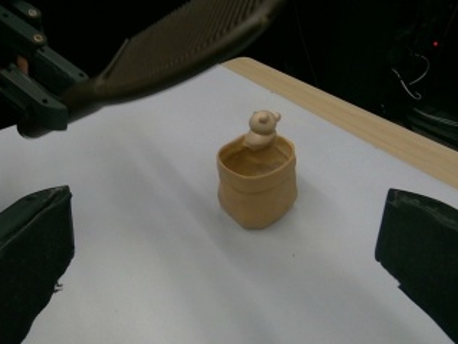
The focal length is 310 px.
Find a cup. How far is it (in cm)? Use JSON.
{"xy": [256, 179], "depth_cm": 27.8}
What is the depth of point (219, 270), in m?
0.30
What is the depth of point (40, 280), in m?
0.07
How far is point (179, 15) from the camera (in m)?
0.16
